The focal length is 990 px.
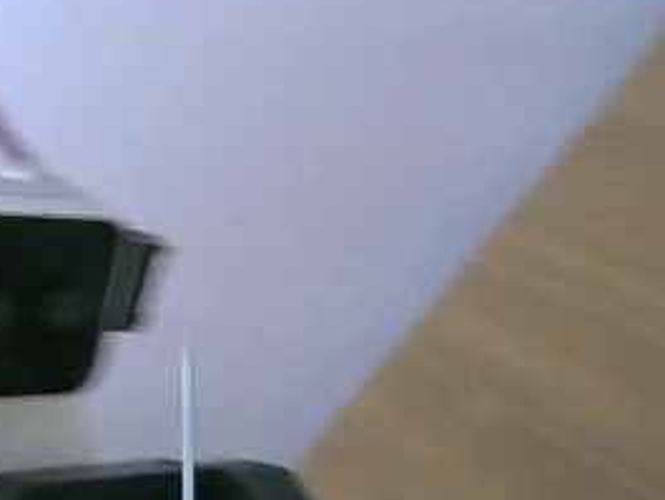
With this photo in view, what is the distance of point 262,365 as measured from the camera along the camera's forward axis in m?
0.74

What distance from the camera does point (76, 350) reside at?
20.9cm

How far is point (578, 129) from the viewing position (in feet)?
2.58

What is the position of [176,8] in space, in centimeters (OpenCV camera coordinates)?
(-10.7, -16.3, 67.5)

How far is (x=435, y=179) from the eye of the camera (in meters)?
0.76

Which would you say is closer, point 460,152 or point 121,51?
point 121,51

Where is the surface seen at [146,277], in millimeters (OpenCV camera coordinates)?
(-41, 6, 214)

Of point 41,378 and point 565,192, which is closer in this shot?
point 41,378

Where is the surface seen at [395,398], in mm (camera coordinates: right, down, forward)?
(41, 101, 676)

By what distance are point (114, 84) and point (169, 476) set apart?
19.51 inches

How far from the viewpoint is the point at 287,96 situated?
71.0 centimetres

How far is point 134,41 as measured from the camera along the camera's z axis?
66.8 centimetres

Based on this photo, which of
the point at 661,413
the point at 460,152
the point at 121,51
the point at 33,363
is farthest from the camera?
the point at 460,152

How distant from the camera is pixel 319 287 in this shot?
741 millimetres

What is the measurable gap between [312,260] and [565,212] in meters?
0.18

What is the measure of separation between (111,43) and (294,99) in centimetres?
13.5

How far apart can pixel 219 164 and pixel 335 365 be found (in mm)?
178

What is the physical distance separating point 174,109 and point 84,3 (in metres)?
0.09

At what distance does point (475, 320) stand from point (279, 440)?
7.32 inches

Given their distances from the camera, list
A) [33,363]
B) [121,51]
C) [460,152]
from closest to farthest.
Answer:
[33,363], [121,51], [460,152]

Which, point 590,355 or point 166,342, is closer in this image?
point 590,355

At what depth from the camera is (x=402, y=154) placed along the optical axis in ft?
2.44

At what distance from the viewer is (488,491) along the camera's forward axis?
0.55 meters
